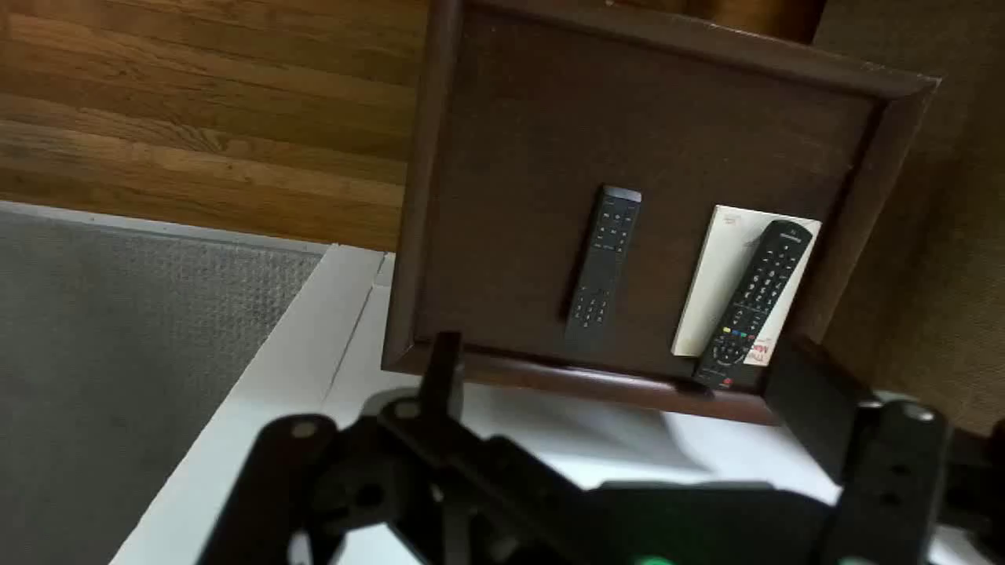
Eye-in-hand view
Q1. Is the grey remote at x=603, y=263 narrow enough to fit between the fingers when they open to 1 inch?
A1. No.

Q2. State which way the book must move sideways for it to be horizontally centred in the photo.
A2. left

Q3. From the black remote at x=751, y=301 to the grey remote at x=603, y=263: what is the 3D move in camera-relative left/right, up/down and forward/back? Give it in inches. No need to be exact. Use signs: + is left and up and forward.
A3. (7, 2, -1)

